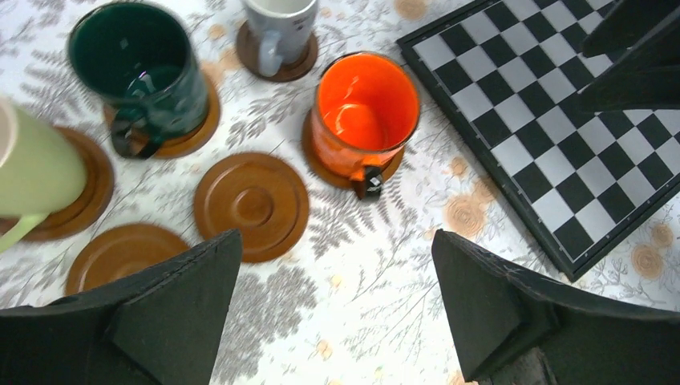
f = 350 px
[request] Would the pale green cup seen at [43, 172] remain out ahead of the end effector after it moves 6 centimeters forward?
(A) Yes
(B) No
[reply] (A)
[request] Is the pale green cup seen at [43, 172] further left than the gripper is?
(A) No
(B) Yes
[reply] (B)
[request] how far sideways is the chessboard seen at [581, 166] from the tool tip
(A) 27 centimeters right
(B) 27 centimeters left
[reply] (A)
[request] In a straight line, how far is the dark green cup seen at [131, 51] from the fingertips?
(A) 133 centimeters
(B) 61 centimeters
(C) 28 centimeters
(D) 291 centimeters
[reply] (C)
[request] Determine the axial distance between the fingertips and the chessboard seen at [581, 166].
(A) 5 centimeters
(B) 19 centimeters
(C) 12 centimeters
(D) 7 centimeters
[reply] (B)
